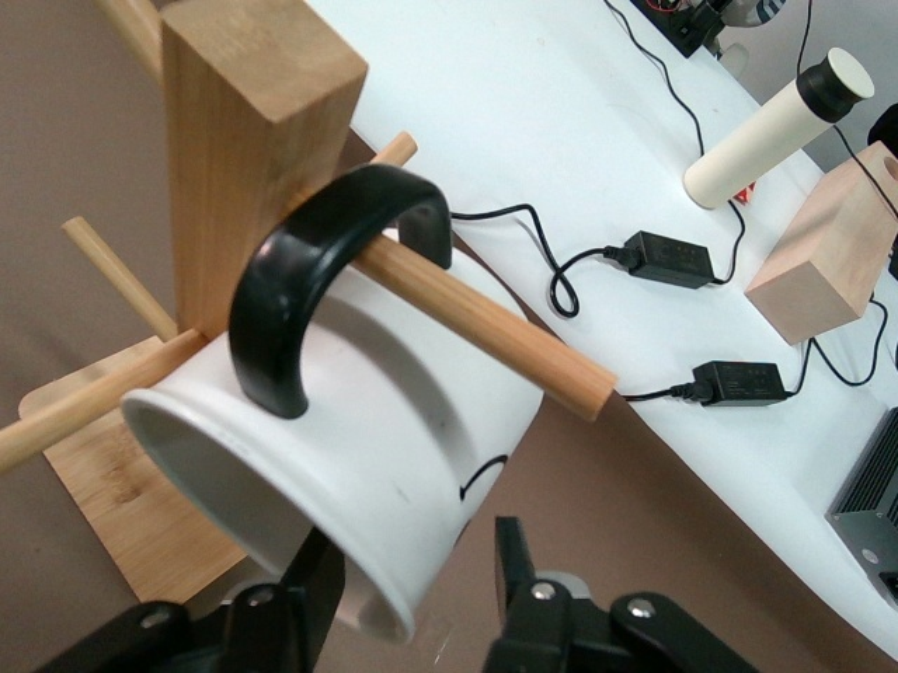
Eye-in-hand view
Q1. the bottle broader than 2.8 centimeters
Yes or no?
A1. Yes.

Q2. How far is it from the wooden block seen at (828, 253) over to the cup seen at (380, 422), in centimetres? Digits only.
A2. 70.0

